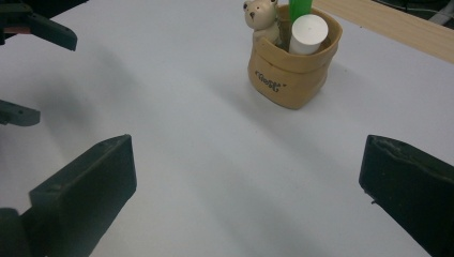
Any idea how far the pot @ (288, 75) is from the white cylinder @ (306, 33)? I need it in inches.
1.7
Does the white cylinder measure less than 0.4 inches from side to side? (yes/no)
no
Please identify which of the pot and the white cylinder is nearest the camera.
white cylinder
